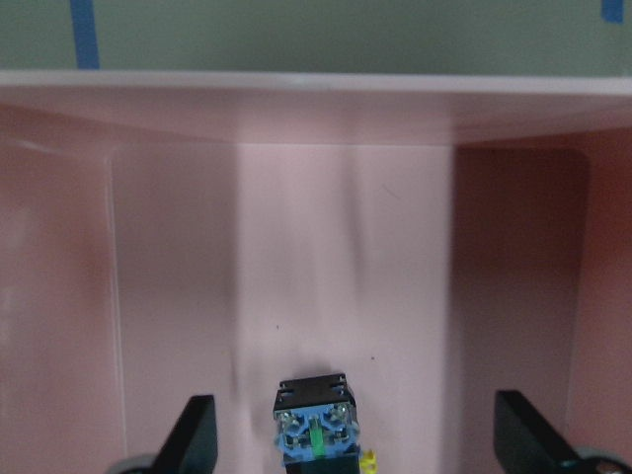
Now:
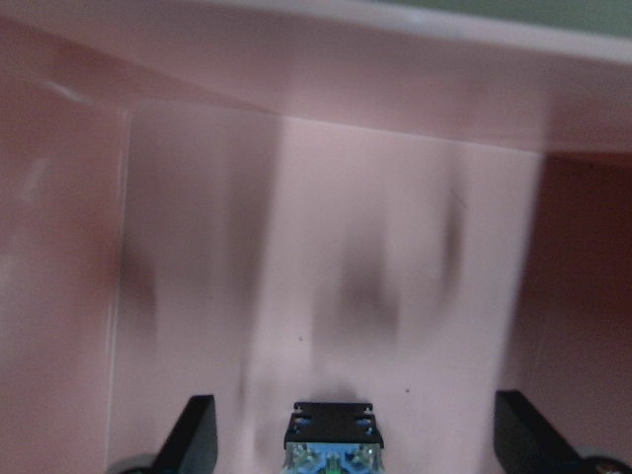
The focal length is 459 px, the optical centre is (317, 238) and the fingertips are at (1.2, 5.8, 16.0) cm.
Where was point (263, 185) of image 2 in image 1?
[229, 201]
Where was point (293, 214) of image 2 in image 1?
[258, 222]
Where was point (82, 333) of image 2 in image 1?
[92, 342]
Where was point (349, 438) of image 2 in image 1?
[325, 400]
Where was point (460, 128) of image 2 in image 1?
[377, 137]
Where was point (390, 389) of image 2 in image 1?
[358, 359]
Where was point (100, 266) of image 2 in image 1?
[99, 285]
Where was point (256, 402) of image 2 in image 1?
[248, 386]
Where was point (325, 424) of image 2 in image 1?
[305, 393]
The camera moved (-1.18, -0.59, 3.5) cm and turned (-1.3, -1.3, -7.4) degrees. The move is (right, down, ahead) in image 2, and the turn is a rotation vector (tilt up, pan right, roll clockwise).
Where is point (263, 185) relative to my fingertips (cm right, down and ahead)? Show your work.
In image 1: (229, 201)
Lens distortion: small
With the camera's turn undone = (229, 201) rotated by (1.3, 1.3, 7.4) degrees = (246, 180)
Shift in x = 246 - 263 = -17 px
Pixels from centre = 246 - 317 = -71 px
Depth = (focal length × move right - pixels from centre × move ahead) / shift = (459 × (-1.18) - (-71) × 3.5) / (-17) = (-541.62 - (-248.5)) / (-17) = -293.12 / (-17) = 17.2 cm
Right of the camera = (x - centre x) × depth / focal length = (263 - 317) × 17.2 / 459 = -2.0 cm
Down from the camera = (y - centre y) × depth / focal length = (185 - 238) × 17.2 / 459 = -2.0 cm
Offset = (right, down, depth) - fingertips = (-2.0, -2.0, 17.2) - (1.2, 5.8, 16.0) = (-3.2, -7.8, 1.2) cm
If I closed now, would that point be between the fingertips? no
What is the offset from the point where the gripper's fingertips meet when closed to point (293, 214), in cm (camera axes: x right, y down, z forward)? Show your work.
In image 1: (258, 222)
Lens distortion: small
With the camera's turn undone = (258, 222) rotated by (1.3, 1.3, 7.4) degrees = (272, 205)
Shift in x = 272 - 293 = -21 px
Pixels from centre = 272 - 317 = -45 px
Depth = (focal length × move right - pixels from centre × move ahead) / shift = (459 × (-1.18) - (-45) × 3.5) / (-21) = (-541.62 - (-157.5)) / (-21) = -384.12 / (-21) = 18.3 cm
Right of the camera = (x - centre x) × depth / focal length = (293 - 317) × 18.3 / 459 = -1.0 cm
Down from the camera = (y - centre y) × depth / focal length = (214 - 238) × 18.3 / 459 = -1.0 cm
Offset = (right, down, depth) - fingertips = (-1.0, -1.0, 18.3) - (1.2, 5.8, 16.0) = (-2.2, -6.8, 2.3) cm
If I closed now, would that point be between the fingertips? no
